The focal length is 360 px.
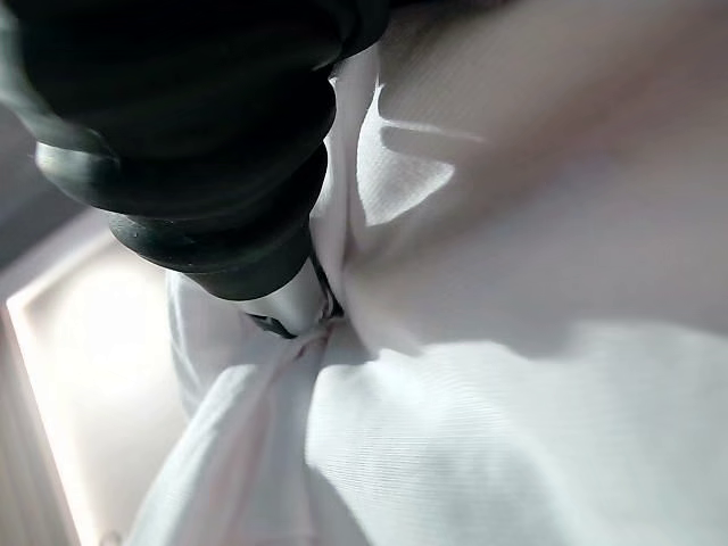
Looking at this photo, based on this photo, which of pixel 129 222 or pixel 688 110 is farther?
pixel 688 110

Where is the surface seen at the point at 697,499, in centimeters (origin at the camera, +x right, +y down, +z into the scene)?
(8.0, 4.8, 8.0)

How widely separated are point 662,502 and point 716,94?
0.327ft

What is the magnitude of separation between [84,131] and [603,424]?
117mm

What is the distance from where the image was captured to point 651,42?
0.087 metres

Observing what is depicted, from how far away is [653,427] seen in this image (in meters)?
0.084

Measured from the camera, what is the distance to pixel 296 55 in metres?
0.052

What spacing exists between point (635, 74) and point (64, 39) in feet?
0.390

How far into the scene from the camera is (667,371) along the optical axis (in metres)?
0.085

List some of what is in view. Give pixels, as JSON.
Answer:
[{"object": "cloth", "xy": [478, 377]}]

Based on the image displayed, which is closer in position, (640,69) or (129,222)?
(129,222)

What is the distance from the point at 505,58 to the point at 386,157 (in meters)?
0.035

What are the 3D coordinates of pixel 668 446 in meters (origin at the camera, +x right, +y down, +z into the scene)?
(0.074, 0.036, 0.083)

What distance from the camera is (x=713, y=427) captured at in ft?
0.262

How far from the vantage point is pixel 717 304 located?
0.085 meters

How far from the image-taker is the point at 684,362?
0.085 m

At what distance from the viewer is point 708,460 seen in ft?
0.260
